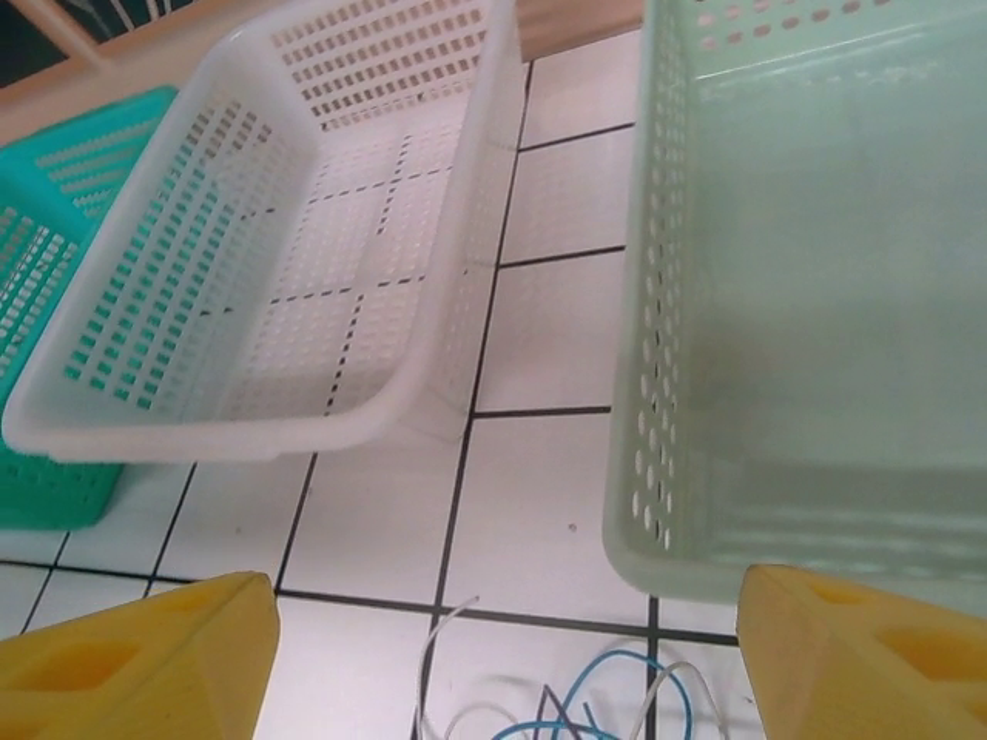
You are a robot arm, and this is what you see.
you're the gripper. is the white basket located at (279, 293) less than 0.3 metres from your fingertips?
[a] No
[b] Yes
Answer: a
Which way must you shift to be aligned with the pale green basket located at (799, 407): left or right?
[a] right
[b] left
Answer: a
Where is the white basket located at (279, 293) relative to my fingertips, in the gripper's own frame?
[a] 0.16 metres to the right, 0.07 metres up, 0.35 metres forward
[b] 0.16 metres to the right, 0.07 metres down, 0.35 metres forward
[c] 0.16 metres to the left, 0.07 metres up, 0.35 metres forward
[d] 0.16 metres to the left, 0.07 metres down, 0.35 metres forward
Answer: d
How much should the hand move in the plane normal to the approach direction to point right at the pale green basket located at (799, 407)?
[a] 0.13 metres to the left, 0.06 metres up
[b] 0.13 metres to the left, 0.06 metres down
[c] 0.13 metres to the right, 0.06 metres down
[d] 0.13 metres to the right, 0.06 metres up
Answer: c
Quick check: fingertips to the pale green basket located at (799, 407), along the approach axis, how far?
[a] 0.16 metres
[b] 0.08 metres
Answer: a
